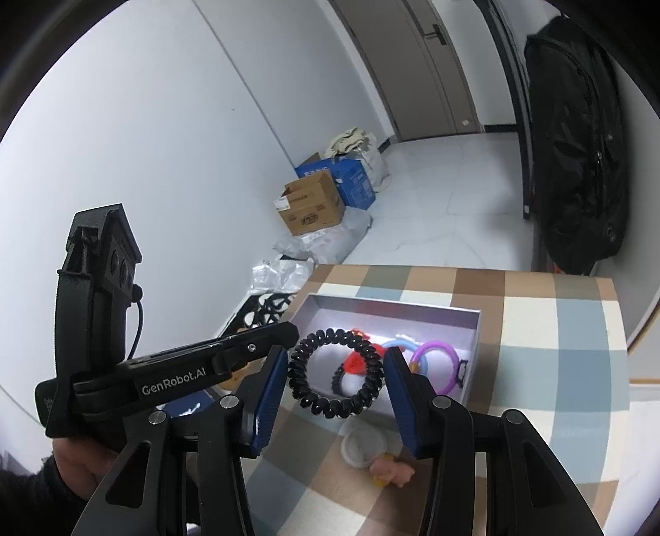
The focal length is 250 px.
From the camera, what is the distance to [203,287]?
958mm

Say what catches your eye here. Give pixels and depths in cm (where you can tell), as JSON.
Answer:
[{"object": "grey box", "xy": [474, 330]}, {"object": "desk", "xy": [557, 330]}, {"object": "lid", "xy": [363, 447], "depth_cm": 19.4}, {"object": "black coil hair tie", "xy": [335, 372]}]

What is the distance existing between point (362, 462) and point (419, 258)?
880 mm

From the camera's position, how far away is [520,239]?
0.790m

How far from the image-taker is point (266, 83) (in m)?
1.035

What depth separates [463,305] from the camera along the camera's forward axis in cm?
25.9

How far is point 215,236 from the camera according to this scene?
3.217 feet

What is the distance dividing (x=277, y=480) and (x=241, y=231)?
1.059m

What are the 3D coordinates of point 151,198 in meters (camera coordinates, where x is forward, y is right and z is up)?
(0.730, -0.699, 0.333)

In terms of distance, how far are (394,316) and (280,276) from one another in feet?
3.045

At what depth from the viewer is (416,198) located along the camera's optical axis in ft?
4.229

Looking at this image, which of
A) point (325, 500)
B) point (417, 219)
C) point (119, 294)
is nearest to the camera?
point (119, 294)

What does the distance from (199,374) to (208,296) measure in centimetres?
100.8

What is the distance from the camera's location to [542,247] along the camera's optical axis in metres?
0.688

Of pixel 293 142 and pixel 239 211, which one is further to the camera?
pixel 293 142

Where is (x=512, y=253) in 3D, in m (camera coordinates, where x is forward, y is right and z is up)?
(0.770, 0.645, 0.122)

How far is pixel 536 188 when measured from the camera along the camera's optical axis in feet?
1.302

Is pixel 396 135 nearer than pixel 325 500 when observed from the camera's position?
No
